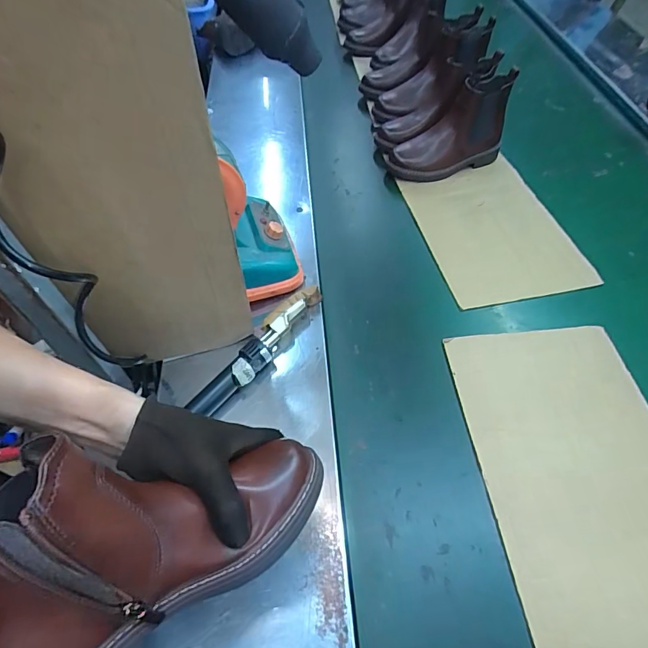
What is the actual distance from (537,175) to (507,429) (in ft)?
1.983

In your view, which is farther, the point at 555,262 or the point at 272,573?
the point at 555,262

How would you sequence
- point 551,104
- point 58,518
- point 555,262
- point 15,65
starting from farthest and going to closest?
1. point 551,104
2. point 555,262
3. point 15,65
4. point 58,518

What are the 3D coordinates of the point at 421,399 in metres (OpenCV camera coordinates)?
(0.133, 0.104, 0.577)

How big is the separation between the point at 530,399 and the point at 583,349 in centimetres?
12.5

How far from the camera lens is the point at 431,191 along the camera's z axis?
2.843 feet

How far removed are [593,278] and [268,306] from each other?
0.533 meters

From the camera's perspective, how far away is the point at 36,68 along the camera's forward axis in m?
0.280

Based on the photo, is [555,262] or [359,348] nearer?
[359,348]

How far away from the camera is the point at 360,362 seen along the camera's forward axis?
61.9 centimetres

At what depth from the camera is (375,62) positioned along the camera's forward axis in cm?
115.7

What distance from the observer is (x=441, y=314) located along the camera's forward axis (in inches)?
26.24

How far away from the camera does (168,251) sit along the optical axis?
1.424 ft

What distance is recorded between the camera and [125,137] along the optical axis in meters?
0.332

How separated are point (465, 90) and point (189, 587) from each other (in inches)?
35.02

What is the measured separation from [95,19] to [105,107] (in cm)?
5.9

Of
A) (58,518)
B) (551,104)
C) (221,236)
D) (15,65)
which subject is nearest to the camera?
(58,518)

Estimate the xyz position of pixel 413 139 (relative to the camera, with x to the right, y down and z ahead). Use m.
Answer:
(0.186, -0.383, 0.873)

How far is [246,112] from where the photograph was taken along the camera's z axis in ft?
3.305

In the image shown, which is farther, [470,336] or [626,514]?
[470,336]

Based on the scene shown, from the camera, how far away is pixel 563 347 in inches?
24.73

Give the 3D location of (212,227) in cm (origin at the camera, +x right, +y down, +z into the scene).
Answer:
(-11.1, -9.6, 41.9)

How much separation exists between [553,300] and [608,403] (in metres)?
0.190
